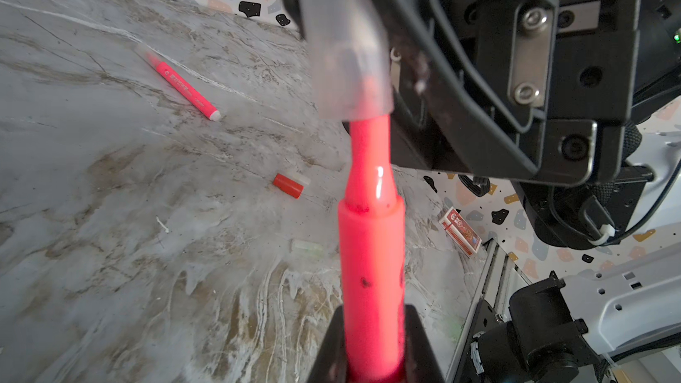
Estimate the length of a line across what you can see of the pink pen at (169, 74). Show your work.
Physical size ≈ 14.9 cm
Edge pixels: (137, 44), (218, 119)
Apparent size = √((218 - 137)² + (119 - 44)²) = 110 px
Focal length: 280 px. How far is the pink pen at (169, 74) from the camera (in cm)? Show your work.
Depth = focal length · physical size / apparent size = 280 · 14.9 / 110 = 37.9 cm
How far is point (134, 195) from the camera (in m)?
0.262
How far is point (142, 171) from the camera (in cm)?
28.1
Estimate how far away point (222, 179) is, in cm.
33.0
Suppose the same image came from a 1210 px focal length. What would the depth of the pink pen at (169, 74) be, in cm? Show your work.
Depth = focal length · physical size / apparent size = 1210 · 14.9 / 110 = 163.9 cm
